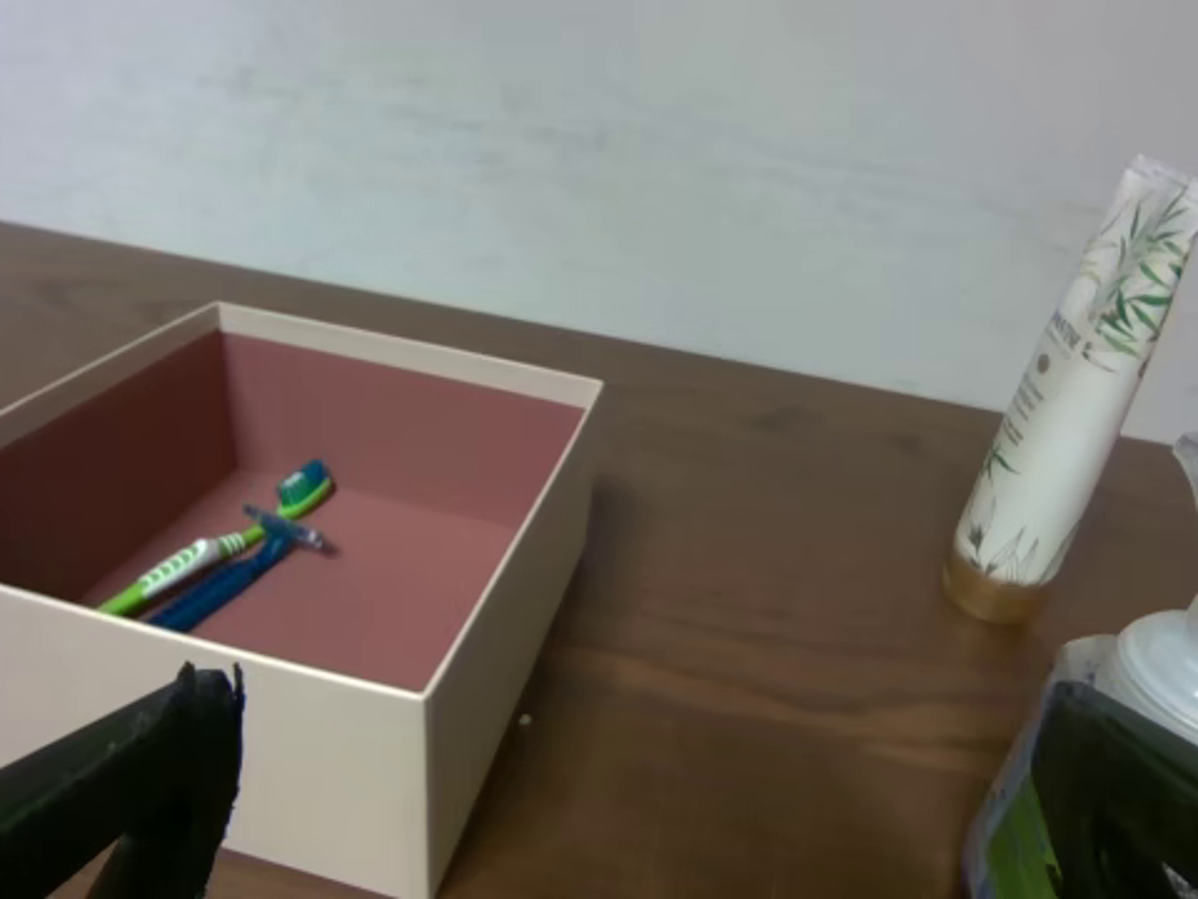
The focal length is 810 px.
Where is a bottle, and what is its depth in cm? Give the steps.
Location: (1037, 475)
Edge pixels: (976, 616), (1173, 170)
Size in pixels = √((1173 − 976)² + (616 − 170)²) = 488 px
True size ≈ 20.3 cm
Depth = focal length × true size / size in pixels = 810 × 20.3 / 488 = 33.7 cm
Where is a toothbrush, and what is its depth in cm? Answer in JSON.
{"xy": [305, 488], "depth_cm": 38.8}
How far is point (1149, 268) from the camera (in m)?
0.30
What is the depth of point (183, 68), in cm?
58.2
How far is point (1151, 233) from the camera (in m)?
0.30
